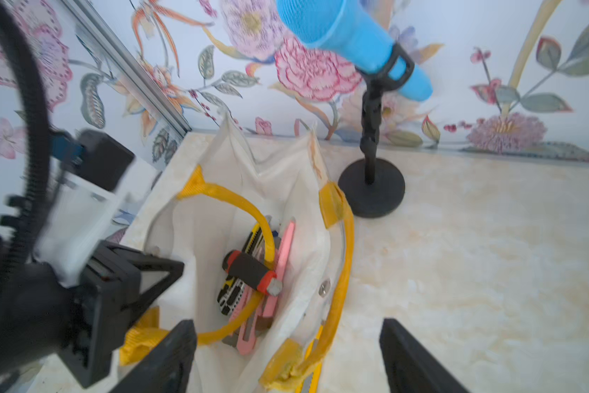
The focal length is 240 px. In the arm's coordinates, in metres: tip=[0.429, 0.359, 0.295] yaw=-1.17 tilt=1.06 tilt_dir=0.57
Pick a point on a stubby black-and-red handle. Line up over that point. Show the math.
Stubby black-and-red handle: at (250, 270)
Going straight down, the gripper lands at: (348, 357)
Gap right in the image ≈ -0.119 m
Gap up in the image ≈ 0.096 m
Image right, in the arm's axes = (cos(yaw), sin(yaw)) = (cos(-1.17), sin(-1.17)) = (0.390, -0.921)
Image up, in the arm's axes = (-sin(yaw), cos(yaw)) = (0.921, 0.390)
Move = gap right · image right + gap up · image up = -0.119 · (0.390, -0.921) + 0.096 · (0.921, 0.390) = (0.042, 0.147) m
Target = tip + move = (0.429, 0.359) + (0.042, 0.147) = (0.471, 0.506) m
Length of the move = √(0.042² + 0.147²) = 0.153 m
Lined up before the move (within 0.02 m)? 0.153 ≥ 0.02, so no
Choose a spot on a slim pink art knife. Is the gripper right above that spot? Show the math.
Slim pink art knife: at (279, 263)
Going straight down, the gripper lands at: (348, 357)
Gap right in the image ≈ -0.075 m
Gap up in the image ≈ 0.103 m
Image right, in the arm's axes = (cos(yaw), sin(yaw)) = (cos(-1.17), sin(-1.17)) = (0.390, -0.921)
Image up, in the arm's axes = (-sin(yaw), cos(yaw)) = (0.921, 0.390)
Move = gap right · image right + gap up · image up = -0.075 · (0.390, -0.921) + 0.103 · (0.921, 0.390) = (0.066, 0.109) m
Target = tip + move = (0.429, 0.359) + (0.066, 0.109) = (0.495, 0.468) m
Length of the move = √(0.066² + 0.109²) = 0.127 m
Lined up (within 0.02 m)? 0.127 ≥ 0.02, so no
